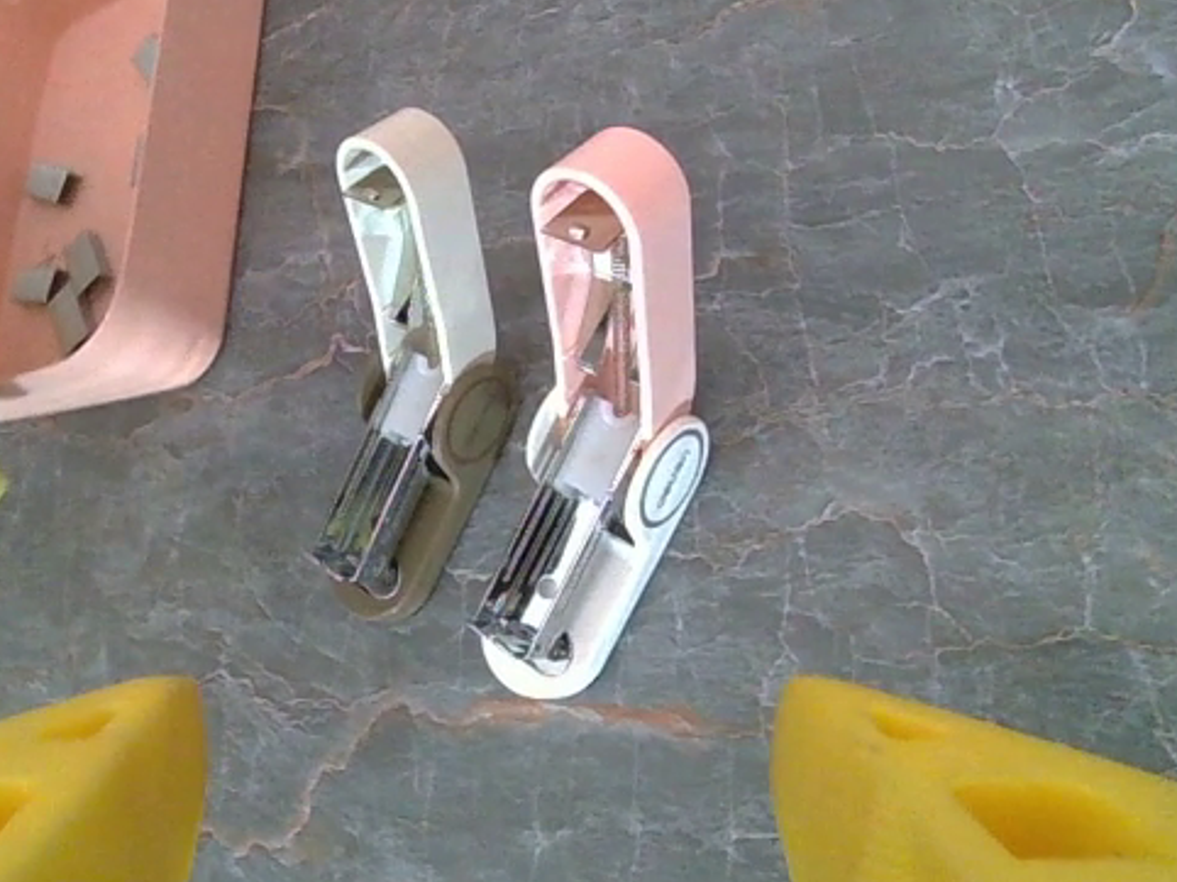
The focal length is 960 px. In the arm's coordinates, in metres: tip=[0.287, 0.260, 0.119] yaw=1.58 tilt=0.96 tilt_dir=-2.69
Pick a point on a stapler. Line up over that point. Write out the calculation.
Stapler: at (619, 443)
Spot straight below the gripper: (782, 730)
Gap right in the picture ≈ -0.019 m
Gap up in the picture ≈ 0.052 m
Picture right, in the arm's axes = (cos(yaw), sin(yaw)) = (cos(1.58), sin(1.58)) = (-0.009, 1.000)
Picture up, in the arm's axes = (-sin(yaw), cos(yaw)) = (-1.000, -0.009)
Move = gap right × picture right + gap up × picture up = -0.019 × (-0.009, 1.000) + 0.052 × (-1.000, -0.009) = (-0.052, -0.019) m
New position = tip + move = (0.287, 0.260) + (-0.052, -0.019) = (0.235, 0.241) m
Length of the move = √((-0.052)² + (-0.019)²) = 0.055 m
Already lined up (within 0.02 m)? 0.055 ≥ 0.02, so no
